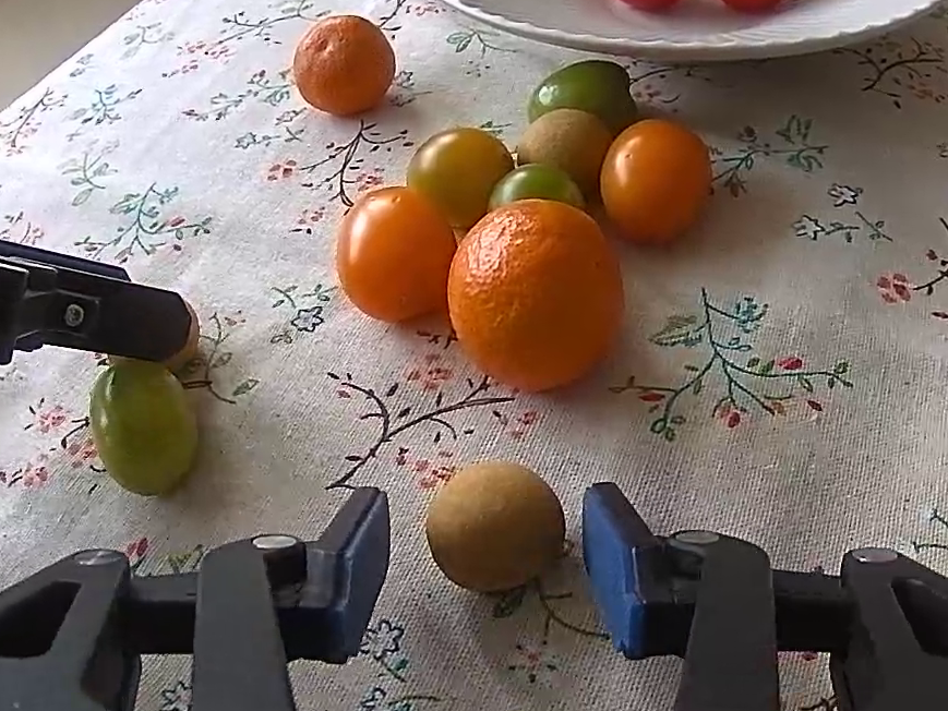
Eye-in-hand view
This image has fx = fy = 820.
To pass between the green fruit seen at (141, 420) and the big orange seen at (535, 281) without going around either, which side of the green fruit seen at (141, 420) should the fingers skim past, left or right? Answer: right
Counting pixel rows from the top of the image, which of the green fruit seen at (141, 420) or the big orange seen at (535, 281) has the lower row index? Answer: the big orange
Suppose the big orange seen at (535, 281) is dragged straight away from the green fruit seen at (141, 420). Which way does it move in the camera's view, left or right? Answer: right
